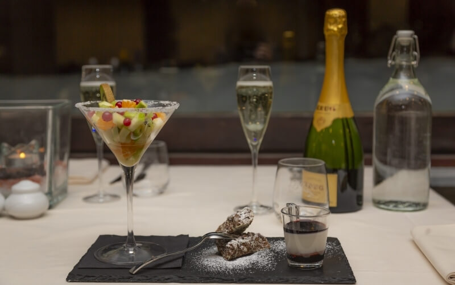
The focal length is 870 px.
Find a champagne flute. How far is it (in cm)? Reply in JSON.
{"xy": [255, 117], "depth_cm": 130.5}
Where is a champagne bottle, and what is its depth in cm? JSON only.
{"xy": [336, 125], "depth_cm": 134.0}
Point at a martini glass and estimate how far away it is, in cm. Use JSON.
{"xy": [128, 159], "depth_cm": 109.9}
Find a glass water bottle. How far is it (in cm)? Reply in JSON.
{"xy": [401, 133], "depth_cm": 132.2}
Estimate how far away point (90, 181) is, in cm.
153.1
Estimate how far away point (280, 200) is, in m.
1.228
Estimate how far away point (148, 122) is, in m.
1.066
